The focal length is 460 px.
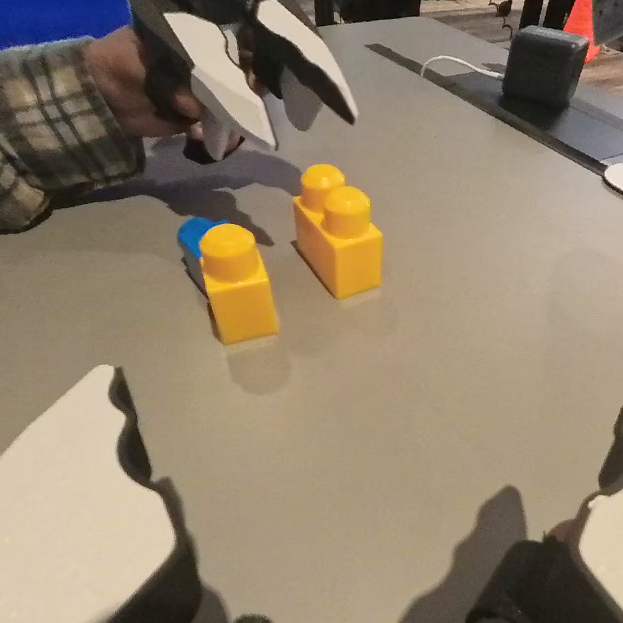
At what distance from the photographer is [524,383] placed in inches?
9.00

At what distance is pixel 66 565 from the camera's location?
0.067 meters

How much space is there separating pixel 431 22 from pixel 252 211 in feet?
2.043

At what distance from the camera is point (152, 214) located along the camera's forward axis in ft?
1.259

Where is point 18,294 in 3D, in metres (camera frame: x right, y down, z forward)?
(-0.173, -0.005, 0.316)

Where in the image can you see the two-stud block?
[337, 239]

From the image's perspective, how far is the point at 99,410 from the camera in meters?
0.103

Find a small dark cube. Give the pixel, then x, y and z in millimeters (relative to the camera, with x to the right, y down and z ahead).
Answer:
[543, 66], at (253, -255, 508)

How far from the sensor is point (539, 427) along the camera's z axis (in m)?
0.207

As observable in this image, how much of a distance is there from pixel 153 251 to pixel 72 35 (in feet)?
0.828

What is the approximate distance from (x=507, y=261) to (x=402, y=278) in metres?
0.078

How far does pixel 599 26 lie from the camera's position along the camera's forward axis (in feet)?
7.872

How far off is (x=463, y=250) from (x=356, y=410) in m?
0.161

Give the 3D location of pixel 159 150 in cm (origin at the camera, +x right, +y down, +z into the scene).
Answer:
(-12.9, -13.6, 46.8)

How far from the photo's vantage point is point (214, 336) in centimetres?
27.4

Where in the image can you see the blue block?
(196, 231)

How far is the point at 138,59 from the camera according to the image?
33.1 centimetres
